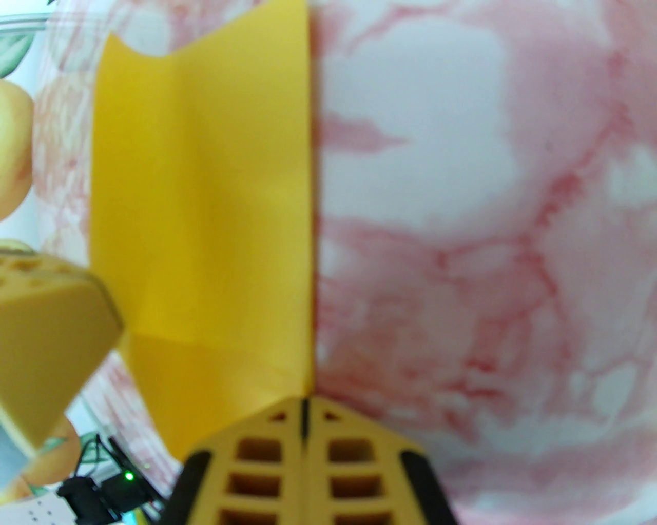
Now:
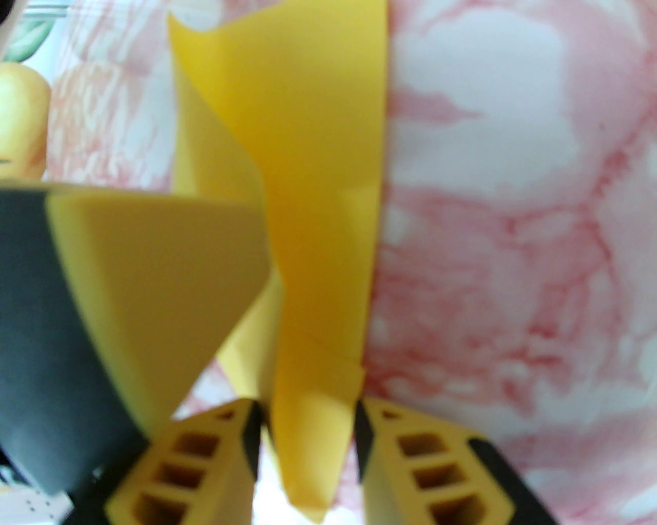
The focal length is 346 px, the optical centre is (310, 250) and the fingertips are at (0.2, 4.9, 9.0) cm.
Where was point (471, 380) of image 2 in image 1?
[411, 407]
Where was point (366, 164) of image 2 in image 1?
[295, 197]
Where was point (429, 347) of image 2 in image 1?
[368, 375]
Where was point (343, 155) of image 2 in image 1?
[273, 187]
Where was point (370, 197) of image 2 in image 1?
[301, 229]
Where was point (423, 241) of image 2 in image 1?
[353, 273]
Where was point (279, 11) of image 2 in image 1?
[215, 40]
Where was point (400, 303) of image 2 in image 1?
[337, 332]
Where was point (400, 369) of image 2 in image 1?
[343, 393]
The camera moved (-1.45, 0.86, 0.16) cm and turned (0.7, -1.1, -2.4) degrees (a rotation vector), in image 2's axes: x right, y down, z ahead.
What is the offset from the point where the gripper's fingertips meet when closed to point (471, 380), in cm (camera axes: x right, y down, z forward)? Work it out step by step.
In image 1: (411, 407)
Lens distortion: too large to triangulate
Depth by eye ≈ 7.1 cm
Right of the camera ≈ 3.9 cm
Down from the camera ≈ 3.1 cm
Offset = (right, down, depth) - fingertips = (3.9, 3.1, 7.1) - (0.2, 4.9, 9.0) = (3.7, -1.8, -1.9) cm
Would the fingertips close on that exact spot? no
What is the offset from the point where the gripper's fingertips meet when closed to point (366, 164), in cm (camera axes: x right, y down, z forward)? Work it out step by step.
In image 1: (295, 197)
Lens distortion: small
Without the rotation = (295, 197) rotated by (-0.7, 1.1, 2.4) degrees = (304, 201)
Parallax in x = 304 - 366 = -62 px
Pixels from centre = 304 - 310 = -6 px
Depth = (focal length × move right - pixels from centre × move ahead) / parallax = (346 × (-1.45) - (-6) × 0.16) / (-62) = (-501.7 - (-0.96)) / (-62) = -500.74 / (-62) = 8.1 cm
Right of the camera = (x - centre x) × depth / focal length = (366 - 310) × 8.1 / 346 = 1.3 cm
Down from the camera = (y - centre y) × depth / focal length = (164 - 250) × 8.1 / 346 = -2.0 cm
Offset = (right, down, depth) - fingertips = (1.3, -2.0, 8.1) - (0.2, 4.9, 9.0) = (1.1, -6.9, -0.9) cm
Would the fingertips close on that exact spot? no
